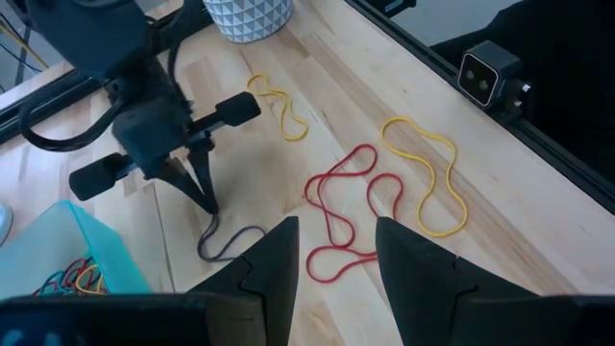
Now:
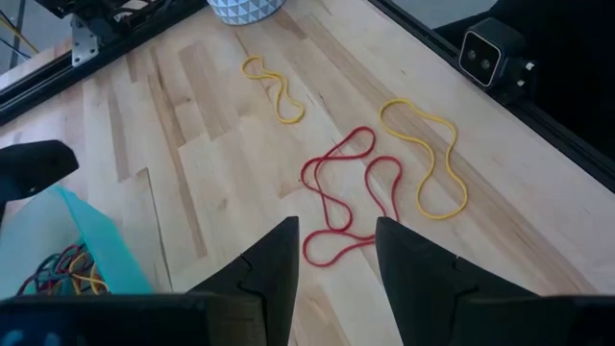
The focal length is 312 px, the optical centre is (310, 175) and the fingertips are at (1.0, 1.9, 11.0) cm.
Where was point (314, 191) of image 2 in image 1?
[317, 207]
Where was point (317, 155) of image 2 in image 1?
[320, 171]
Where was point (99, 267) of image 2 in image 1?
[105, 280]
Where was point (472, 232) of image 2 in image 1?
[472, 249]
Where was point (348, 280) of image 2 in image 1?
[350, 295]
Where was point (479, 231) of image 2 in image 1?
[478, 248]
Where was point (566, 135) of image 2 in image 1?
[561, 154]
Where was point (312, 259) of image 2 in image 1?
[316, 275]
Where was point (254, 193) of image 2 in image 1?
[258, 209]
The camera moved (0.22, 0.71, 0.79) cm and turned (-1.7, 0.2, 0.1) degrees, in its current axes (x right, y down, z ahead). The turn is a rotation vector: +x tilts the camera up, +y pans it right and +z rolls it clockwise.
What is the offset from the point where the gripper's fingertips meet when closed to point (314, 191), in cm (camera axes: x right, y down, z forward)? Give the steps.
In image 1: (317, 207)
Lens distortion: small
Without the rotation = (317, 207) rotated by (1.7, -0.2, -0.1) degrees = (316, 198)
Shift in y = 198 - 191 = 7 px, too small to triangulate
Estimated depth ≈ 30.6 cm
Right of the camera = (x - centre x) * depth / focal length = (314 - 310) * 30.6 / 312 = 0.4 cm
Down from the camera = (y - centre y) * depth / focal length = (191 - 175) * 30.6 / 312 = 1.6 cm
Offset = (right, down, depth) - fingertips = (0.4, 1.6, 30.6) - (1.0, 1.9, 11.0) = (-0.6, -0.3, 19.6) cm
Between the fingers? no
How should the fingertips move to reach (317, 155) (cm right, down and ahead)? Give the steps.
In image 1: (320, 171)
Lens distortion: small
Without the rotation = (320, 171) rotated by (1.7, -0.2, -0.1) degrees = (319, 162)
Shift in y = 162 - 155 = 7 px, too small to triangulate
Estimated depth ≈ 32.5 cm
Right of the camera = (x - centre x) * depth / focal length = (317 - 310) * 32.5 / 312 = 0.7 cm
Down from the camera = (y - centre y) * depth / focal length = (155 - 175) * 32.5 / 312 = -2.1 cm
Offset = (right, down, depth) - fingertips = (0.7, -2.1, 32.5) - (1.0, 1.9, 11.0) = (-0.3, -4.0, 21.5) cm
Between the fingers? no
